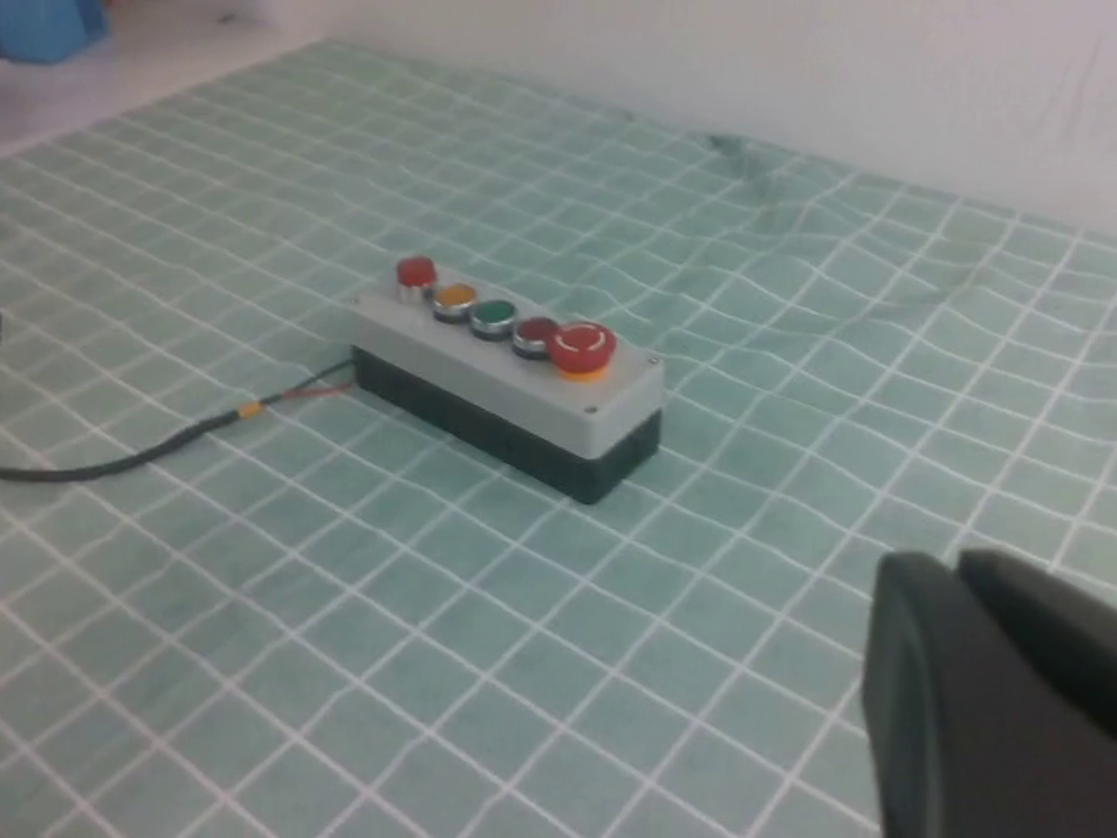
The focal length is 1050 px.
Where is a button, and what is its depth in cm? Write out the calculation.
Location: (580, 348)
Edge pixels: (548, 350), (615, 350)
Size in pixels = 615 - 548 = 67 px
Actual size: about 3.7 cm
Distance from the camera = focal length * actual size / size in pixels = 1050 * 3.7 / 67 = 58.0 cm
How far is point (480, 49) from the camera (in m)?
1.169
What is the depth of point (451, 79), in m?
1.172
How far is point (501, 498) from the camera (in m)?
0.612
